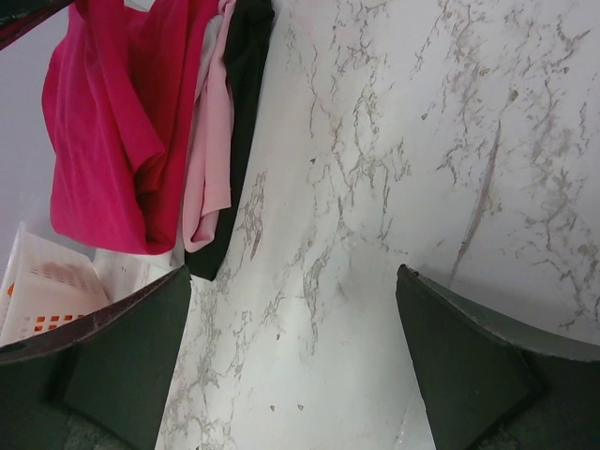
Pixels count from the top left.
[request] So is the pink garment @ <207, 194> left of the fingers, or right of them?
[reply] Left for the pink garment @ <207, 194>.
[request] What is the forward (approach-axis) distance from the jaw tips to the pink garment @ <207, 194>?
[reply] Still 107 mm.
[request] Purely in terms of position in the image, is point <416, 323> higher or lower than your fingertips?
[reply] Point <416, 323> is lower in the image.
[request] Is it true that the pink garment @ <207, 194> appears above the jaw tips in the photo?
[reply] Yes.
